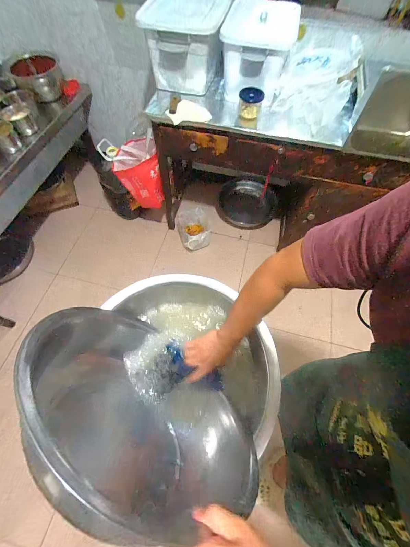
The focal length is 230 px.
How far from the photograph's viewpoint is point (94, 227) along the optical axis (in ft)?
5.663

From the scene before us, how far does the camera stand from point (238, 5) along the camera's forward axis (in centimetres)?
85.2

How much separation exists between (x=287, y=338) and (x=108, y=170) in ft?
5.046

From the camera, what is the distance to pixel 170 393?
575 millimetres

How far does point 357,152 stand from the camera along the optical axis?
0.971 m

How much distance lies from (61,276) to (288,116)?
1.617m

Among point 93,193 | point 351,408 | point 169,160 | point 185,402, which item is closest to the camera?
point 351,408

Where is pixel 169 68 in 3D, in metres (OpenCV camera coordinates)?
(-0.149, -0.849, 0.974)

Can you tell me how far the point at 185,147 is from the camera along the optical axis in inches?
44.30

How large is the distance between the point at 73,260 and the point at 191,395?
155.9 centimetres

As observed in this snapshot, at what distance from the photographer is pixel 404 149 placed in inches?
38.69

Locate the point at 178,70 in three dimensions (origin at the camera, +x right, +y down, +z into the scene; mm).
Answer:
(-113, -860, 994)

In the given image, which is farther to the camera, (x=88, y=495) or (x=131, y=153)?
(x=131, y=153)

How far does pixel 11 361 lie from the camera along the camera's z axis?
1.403 m

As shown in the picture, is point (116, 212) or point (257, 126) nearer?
point (257, 126)

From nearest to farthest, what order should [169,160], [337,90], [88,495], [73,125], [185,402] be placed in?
1. [88,495]
2. [185,402]
3. [337,90]
4. [169,160]
5. [73,125]

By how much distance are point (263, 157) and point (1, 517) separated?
2003 mm

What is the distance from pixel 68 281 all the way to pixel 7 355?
0.535 meters

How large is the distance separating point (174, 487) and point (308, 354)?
115.6 centimetres

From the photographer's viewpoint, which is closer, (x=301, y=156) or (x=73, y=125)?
(x=301, y=156)

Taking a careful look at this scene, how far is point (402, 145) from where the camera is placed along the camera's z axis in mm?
970

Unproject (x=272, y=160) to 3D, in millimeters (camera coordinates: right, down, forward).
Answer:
(314, -528, 1092)

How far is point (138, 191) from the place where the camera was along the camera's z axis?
4.571 feet
